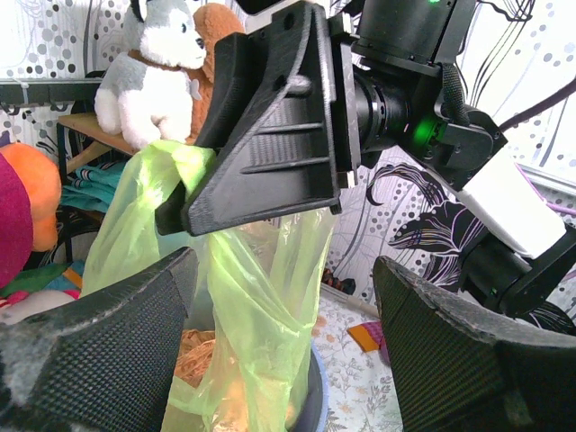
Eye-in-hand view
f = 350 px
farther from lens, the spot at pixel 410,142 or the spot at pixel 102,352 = The spot at pixel 410,142
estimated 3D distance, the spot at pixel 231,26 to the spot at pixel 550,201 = 0.70m
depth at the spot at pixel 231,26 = 0.59m
